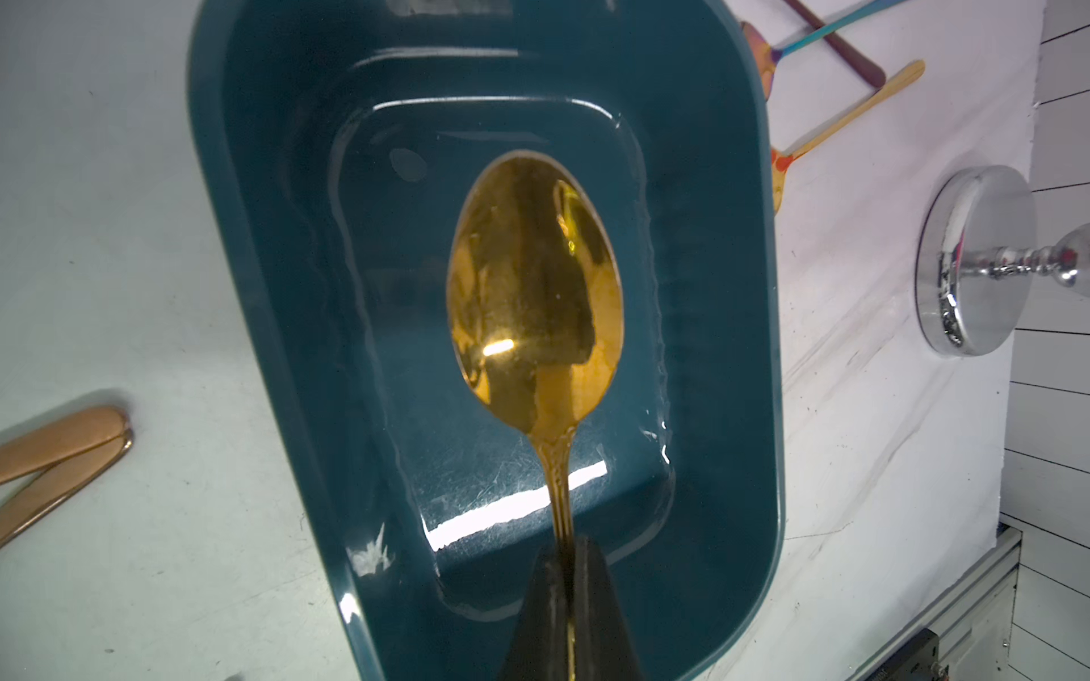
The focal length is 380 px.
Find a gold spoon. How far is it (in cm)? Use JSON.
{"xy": [535, 303], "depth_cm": 8.3}
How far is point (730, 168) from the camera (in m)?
0.143
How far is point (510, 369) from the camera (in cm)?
8.5
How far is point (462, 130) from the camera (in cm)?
14.9
